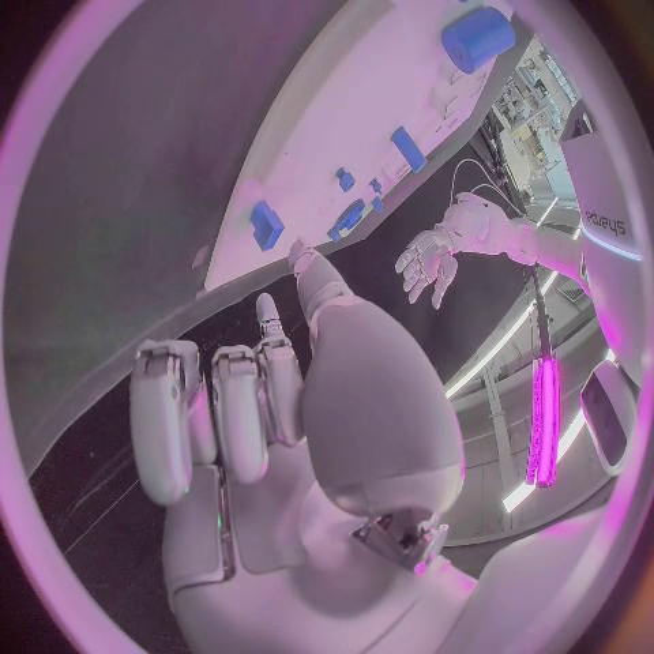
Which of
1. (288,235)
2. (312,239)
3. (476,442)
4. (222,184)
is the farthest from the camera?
(476,442)

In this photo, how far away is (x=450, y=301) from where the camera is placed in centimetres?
104.6

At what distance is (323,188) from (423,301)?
112.0 cm

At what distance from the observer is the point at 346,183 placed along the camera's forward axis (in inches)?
5.35

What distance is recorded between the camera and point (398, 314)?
43.79 inches

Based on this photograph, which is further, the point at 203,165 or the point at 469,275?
the point at 469,275

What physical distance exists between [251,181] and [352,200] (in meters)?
0.214

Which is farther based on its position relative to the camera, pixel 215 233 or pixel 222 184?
pixel 215 233

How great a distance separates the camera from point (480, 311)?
3.364 feet

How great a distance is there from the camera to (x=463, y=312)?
1.046 meters

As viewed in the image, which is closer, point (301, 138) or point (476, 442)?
point (301, 138)

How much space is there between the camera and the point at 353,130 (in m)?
0.099

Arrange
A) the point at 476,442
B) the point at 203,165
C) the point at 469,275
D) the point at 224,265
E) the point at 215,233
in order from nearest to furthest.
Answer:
the point at 203,165 → the point at 215,233 → the point at 224,265 → the point at 469,275 → the point at 476,442

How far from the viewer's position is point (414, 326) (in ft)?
3.683

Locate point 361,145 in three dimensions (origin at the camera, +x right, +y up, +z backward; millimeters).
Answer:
(34, 122, -122)

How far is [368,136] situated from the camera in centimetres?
11.5

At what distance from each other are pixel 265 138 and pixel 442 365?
145.5cm

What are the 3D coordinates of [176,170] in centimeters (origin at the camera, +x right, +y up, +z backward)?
(-6.8, 5.9, -5.8)

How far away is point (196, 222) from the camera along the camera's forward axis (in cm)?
9.6

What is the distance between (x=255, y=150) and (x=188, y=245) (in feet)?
0.231

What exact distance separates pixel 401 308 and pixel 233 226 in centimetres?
114.1

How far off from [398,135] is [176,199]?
0.595ft

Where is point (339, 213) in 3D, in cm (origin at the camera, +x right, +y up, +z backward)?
(3.1, 14.8, -27.5)
